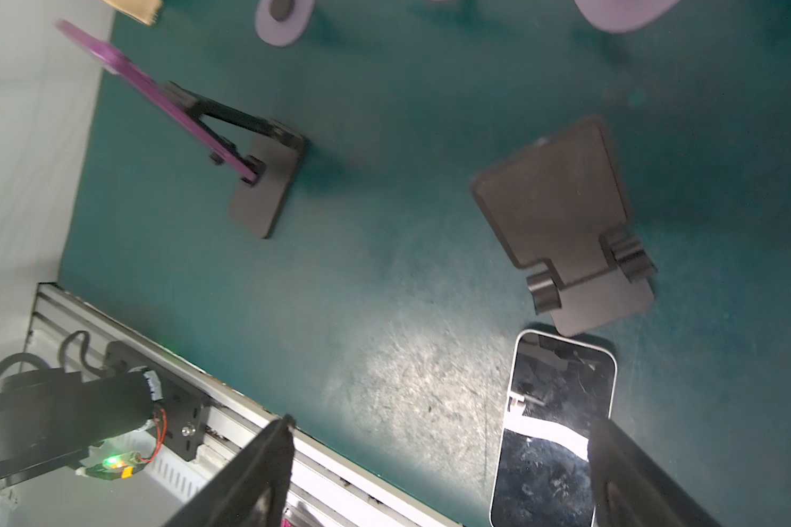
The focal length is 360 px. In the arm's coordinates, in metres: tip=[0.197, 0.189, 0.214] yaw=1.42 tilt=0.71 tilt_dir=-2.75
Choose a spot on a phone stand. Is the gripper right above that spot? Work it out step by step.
Phone stand: at (619, 10)
Spot straight below the gripper: (541, 337)
Error right in the image: about 0.067 m
Error up in the image: about 0.234 m
Image right, in the arm's axes = (cos(yaw), sin(yaw)) = (cos(1.42), sin(1.42)) = (0.150, 0.989)
Image up, in the arm's axes = (-sin(yaw), cos(yaw)) = (-0.989, 0.150)
Move = error right * image right + error up * image up = 0.067 * (0.150, 0.989) + 0.234 * (-0.989, 0.150) = (-0.221, 0.101) m
Goal = tip + move = (0.197, 0.189) + (-0.221, 0.101) = (-0.024, 0.290) m
Length of the move = sqrt((-0.221)^2 + 0.101^2) = 0.243 m
Lined up (within 0.02 m)? 0.243 >= 0.02, so no
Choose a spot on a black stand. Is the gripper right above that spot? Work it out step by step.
Black stand: at (278, 145)
Spot straight below the gripper: (541, 337)
Error right in the image: about -0.270 m
Error up in the image: about 0.178 m
Image right, in the arm's axes = (cos(yaw), sin(yaw)) = (cos(1.42), sin(1.42)) = (0.150, 0.989)
Image up, in the arm's axes = (-sin(yaw), cos(yaw)) = (-0.989, 0.150)
Move = error right * image right + error up * image up = -0.270 * (0.150, 0.989) + 0.178 * (-0.989, 0.150) = (-0.217, -0.240) m
Goal = tip + move = (0.197, 0.189) + (-0.217, -0.240) = (-0.020, -0.051) m
Length of the move = sqrt((-0.217)^2 + (-0.240)^2) = 0.324 m
Lined up (within 0.02 m)? 0.324 >= 0.02, so no
